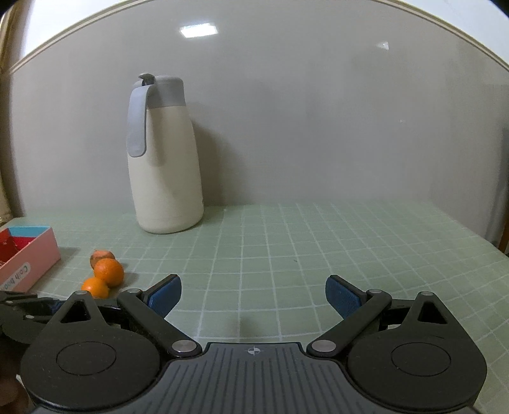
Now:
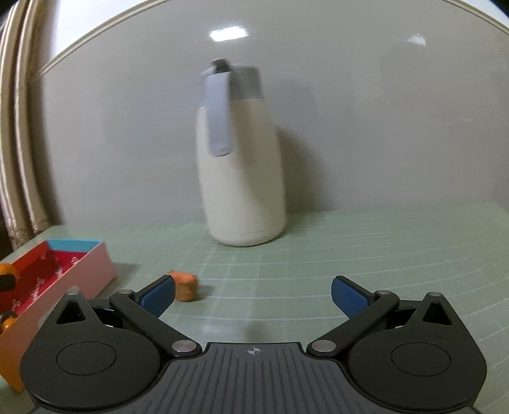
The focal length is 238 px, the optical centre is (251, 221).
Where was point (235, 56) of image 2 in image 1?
[173, 63]
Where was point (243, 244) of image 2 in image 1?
[162, 232]
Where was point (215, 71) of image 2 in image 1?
[142, 83]
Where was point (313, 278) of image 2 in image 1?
[209, 260]
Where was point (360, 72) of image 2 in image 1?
[285, 77]
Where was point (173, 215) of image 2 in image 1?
[115, 207]
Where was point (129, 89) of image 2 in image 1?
[83, 92]
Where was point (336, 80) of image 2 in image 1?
[261, 84]
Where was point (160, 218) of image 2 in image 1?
[104, 210]
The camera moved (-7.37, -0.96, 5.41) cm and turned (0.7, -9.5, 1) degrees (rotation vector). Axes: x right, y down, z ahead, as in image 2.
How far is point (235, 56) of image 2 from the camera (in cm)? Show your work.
Match in image 1: (173, 63)
Lens distortion: too large to triangulate
Depth: about 38.3 cm
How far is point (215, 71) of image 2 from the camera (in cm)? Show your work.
Match in image 1: (142, 83)
Lens distortion: too large to triangulate
Depth: about 26.5 cm
